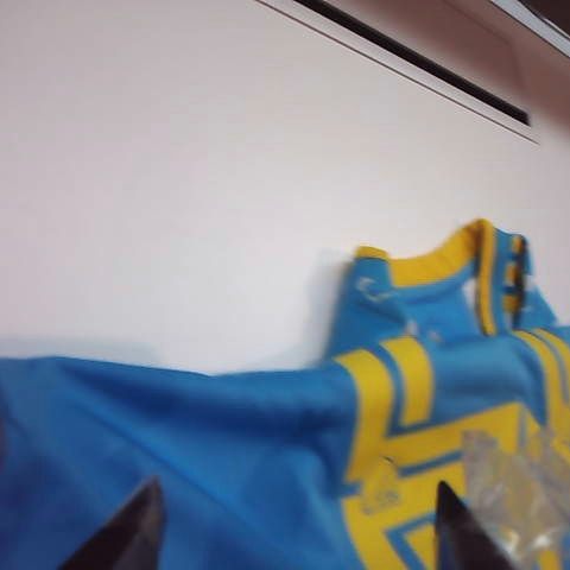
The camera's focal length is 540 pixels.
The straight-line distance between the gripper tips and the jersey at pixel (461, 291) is 23.1 centimetres.
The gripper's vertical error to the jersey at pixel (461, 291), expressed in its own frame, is 7.4 centimetres down.
